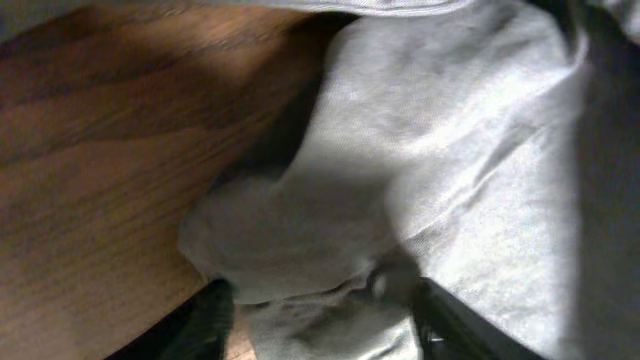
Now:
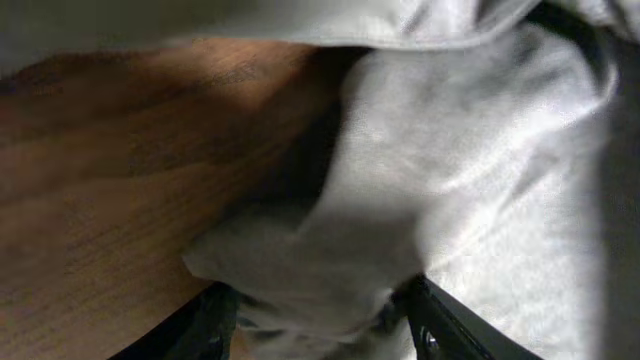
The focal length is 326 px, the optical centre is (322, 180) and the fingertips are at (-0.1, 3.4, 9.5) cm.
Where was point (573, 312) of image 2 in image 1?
[548, 277]
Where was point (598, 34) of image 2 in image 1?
[571, 3]
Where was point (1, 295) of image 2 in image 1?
[8, 249]
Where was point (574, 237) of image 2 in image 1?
[551, 206]
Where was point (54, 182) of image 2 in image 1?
[55, 143]
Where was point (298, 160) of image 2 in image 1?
[288, 126]
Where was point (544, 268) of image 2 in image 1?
[522, 236]
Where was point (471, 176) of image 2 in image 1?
[446, 137]
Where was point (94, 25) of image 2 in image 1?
out of view
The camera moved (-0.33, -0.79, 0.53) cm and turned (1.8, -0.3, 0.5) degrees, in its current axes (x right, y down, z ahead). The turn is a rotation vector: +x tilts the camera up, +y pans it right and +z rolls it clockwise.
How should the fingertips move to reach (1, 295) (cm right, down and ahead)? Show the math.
In image 1: (8, 249)
Lens distortion: small
Without the rotation = (8, 249) rotated by (-1.8, 0.3, -0.5) degrees = (10, 262)
Parallax in y = 262 - 295 = -33 px
Pixels from centre = 262 - 180 = 82 px
Depth = (focal length * move down - pixels from centre * move ahead) / parallax = (326 * (-0.79) - 82 * 0.53) / (-33) = (-257.54 - 43.46) / (-33) = -301 / (-33) = 9.1 cm
Right of the camera = (x - centre x) * depth / focal length = (1 - 322) * 9.1 / 326 = -9.0 cm
Down from the camera = (y - centre y) * depth / focal length = (295 - 180) * 9.1 / 326 = 3.2 cm
From the fingertips = (right, down, depth) - fingertips = (-9.0, 3.2, 9.1) - (-0.1, 3.4, 9.5) = (-8.9, -0.2, -0.4) cm
Between the fingers? no
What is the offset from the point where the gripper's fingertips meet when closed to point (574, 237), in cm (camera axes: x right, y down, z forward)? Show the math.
In image 1: (551, 206)
Lens distortion: small
Without the rotation = (551, 206) rotated by (-1.8, 0.3, -0.5) degrees = (554, 214)
Parallax in y = 214 - 237 = -23 px
Pixels from centre = 214 - 180 = 34 px
Depth = (focal length * move down - pixels from centre * move ahead) / parallax = (326 * (-0.79) - 34 * 0.53) / (-23) = (-257.54 - 18.02) / (-23) = -275.56 / (-23) = 12.0 cm
Right of the camera = (x - centre x) * depth / focal length = (574 - 322) * 12.0 / 326 = 9.3 cm
Down from the camera = (y - centre y) * depth / focal length = (237 - 180) * 12.0 / 326 = 2.1 cm
From the fingertips = (right, down, depth) - fingertips = (9.3, 2.1, 12.0) - (-0.1, 3.4, 9.5) = (9.4, -1.3, 2.5) cm
Between the fingers? no
